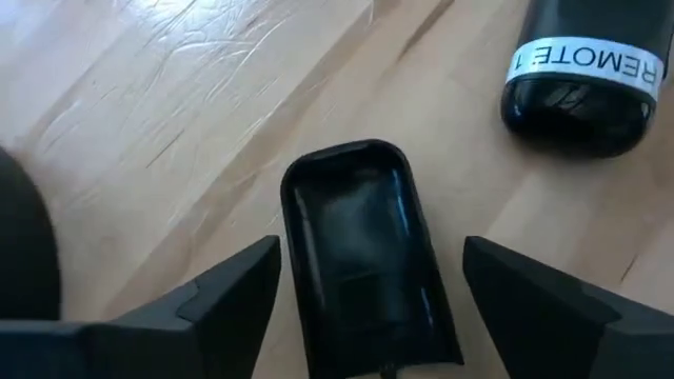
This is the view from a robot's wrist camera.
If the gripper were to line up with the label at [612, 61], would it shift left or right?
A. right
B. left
A
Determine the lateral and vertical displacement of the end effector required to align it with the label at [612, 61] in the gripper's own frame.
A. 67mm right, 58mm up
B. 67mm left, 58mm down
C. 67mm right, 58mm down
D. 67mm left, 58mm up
A
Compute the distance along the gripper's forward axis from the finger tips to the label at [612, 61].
6mm
